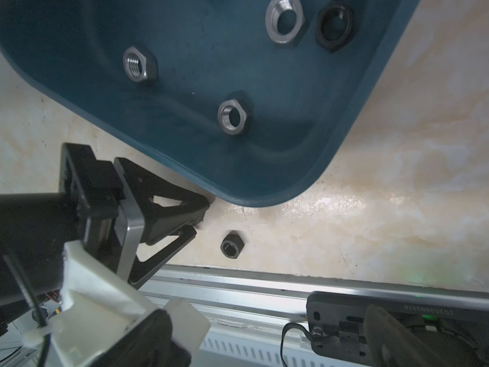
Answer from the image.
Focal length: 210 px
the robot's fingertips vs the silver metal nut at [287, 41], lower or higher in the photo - Lower.
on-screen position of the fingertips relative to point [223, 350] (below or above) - Above.
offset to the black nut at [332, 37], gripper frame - Right by 0.04 m, up by 0.11 m and forward by 0.09 m.
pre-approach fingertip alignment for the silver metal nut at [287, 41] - Right by 0.01 m and up by 0.11 m.
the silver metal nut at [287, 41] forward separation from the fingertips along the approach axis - 0.10 m.
